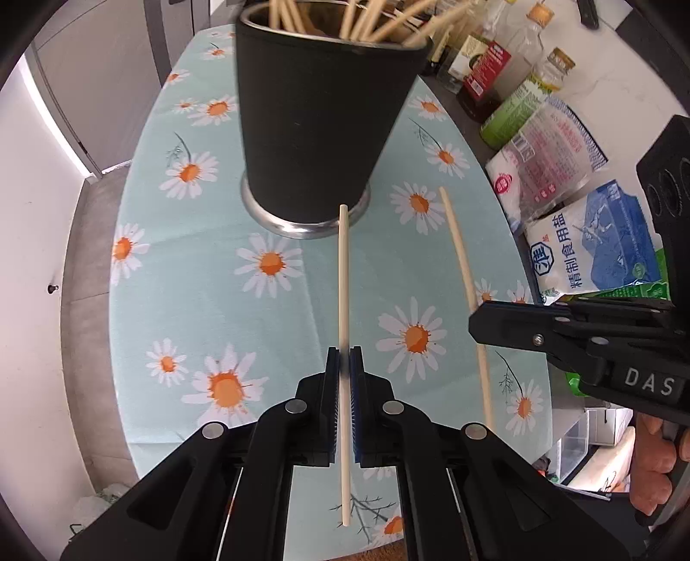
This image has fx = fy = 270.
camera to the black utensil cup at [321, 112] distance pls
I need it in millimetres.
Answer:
106
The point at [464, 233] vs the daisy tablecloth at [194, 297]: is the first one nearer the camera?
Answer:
no
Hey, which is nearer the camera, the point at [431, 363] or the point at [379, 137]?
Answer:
point at [379, 137]
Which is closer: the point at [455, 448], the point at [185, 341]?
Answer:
point at [455, 448]
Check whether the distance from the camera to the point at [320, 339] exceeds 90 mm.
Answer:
yes
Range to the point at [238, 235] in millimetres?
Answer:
207
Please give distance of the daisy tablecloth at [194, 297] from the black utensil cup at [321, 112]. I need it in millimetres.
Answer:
162
